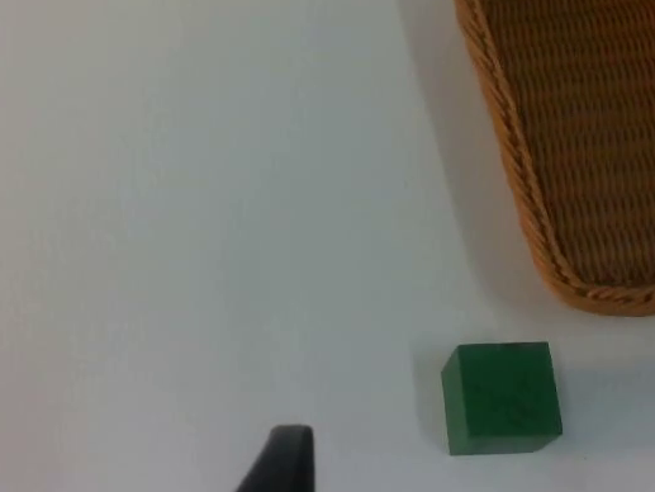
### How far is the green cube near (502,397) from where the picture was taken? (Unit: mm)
Around 389 mm.

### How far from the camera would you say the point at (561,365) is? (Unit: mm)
Approximately 449 mm.

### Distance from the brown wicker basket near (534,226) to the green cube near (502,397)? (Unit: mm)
About 94 mm.

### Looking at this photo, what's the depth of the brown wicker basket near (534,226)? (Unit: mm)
416 mm.

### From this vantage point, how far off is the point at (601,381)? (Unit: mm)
Approximately 446 mm.

